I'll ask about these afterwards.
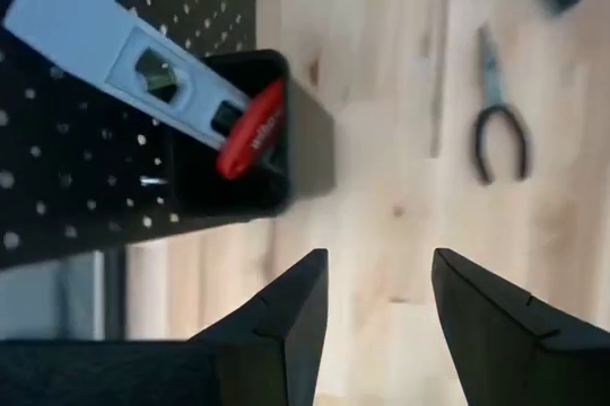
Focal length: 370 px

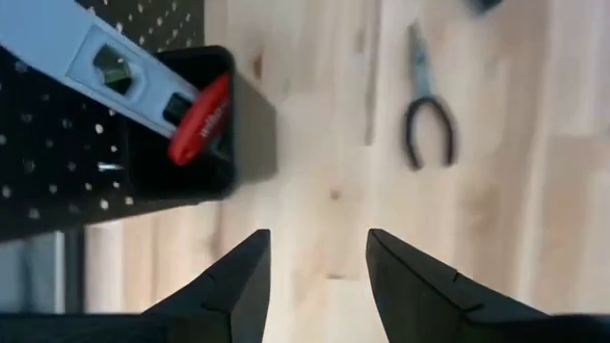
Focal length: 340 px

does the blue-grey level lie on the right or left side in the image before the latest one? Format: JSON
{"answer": "left"}

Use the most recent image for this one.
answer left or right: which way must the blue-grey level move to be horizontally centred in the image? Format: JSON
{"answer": "right"}

